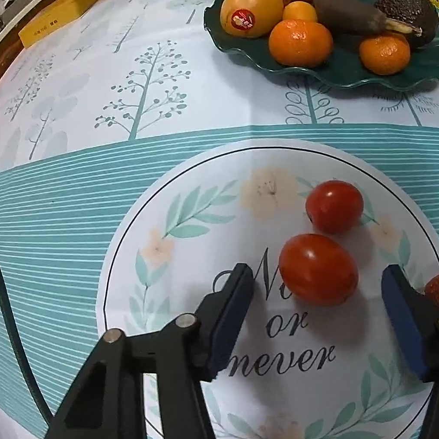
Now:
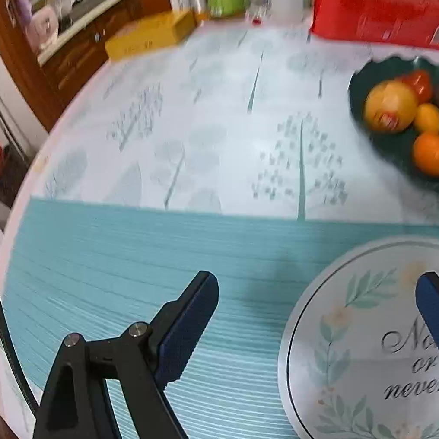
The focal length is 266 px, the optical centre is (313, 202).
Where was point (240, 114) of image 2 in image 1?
[106, 57]
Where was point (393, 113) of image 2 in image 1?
[245, 10]
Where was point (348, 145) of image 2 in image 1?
[201, 58]
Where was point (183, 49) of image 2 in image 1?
[82, 19]
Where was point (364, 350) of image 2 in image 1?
[190, 299]
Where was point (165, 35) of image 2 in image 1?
[69, 10]
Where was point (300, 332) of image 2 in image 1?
[115, 274]
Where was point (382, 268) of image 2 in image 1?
[216, 183]
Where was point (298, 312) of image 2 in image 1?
[114, 247]
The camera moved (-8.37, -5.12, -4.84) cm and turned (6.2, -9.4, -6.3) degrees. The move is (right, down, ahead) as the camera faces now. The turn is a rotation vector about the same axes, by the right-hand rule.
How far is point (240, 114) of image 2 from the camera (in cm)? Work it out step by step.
Match in image 1: (106, 57)
Lens distortion: too large to triangulate
Depth by eye ≈ 27.9 cm
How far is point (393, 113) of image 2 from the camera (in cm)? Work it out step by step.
Match in image 1: (245, 10)
Lens distortion: too large to triangulate
Depth by eye ≈ 23.3 cm
